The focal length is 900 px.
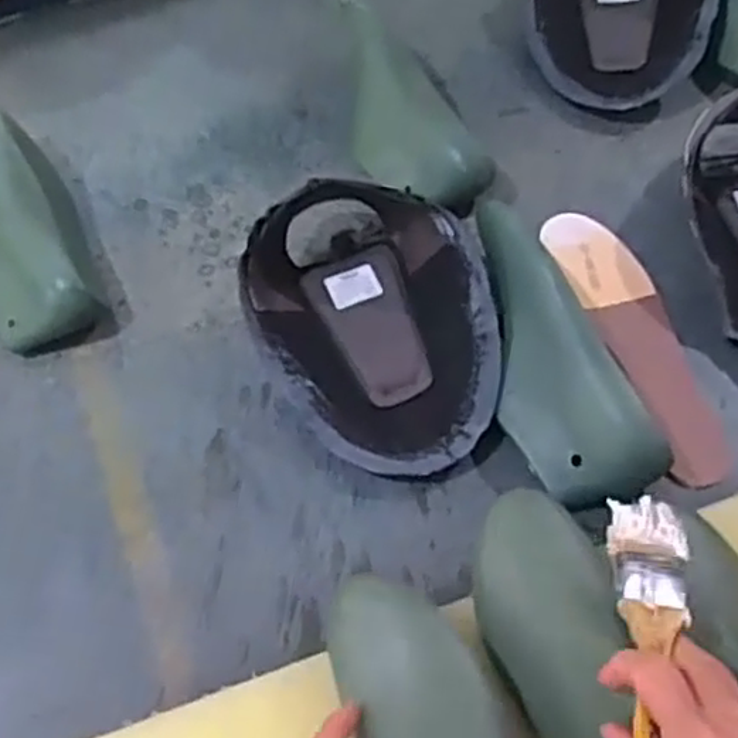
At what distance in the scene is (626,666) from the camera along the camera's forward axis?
1.376 ft

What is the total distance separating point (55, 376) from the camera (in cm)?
71.9

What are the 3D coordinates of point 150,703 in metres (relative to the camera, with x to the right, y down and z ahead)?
(-0.145, 0.223, 0.594)

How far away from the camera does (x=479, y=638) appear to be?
53.9cm

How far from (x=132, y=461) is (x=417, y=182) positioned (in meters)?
0.328

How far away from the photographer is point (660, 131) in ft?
2.696

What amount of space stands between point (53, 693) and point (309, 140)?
0.504m

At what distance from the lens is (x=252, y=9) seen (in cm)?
92.0

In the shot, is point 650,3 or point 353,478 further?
point 650,3

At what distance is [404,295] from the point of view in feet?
2.352

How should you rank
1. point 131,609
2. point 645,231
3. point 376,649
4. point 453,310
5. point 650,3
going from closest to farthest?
1. point 376,649
2. point 131,609
3. point 453,310
4. point 645,231
5. point 650,3

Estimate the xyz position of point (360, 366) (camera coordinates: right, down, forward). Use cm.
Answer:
(-0.7, -0.2, 70.0)

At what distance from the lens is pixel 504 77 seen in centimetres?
84.5

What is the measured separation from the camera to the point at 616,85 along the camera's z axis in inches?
32.37

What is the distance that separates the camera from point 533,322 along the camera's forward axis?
656 mm

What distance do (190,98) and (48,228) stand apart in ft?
0.734

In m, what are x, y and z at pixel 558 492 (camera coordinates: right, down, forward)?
(0.131, 0.085, 0.627)

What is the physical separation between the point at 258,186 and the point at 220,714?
1.498 feet

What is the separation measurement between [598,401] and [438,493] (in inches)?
5.12

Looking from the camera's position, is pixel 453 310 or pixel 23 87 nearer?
pixel 453 310

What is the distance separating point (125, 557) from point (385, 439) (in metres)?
0.207

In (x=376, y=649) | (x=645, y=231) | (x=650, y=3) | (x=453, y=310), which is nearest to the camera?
(x=376, y=649)

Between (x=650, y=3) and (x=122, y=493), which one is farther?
(x=650, y=3)
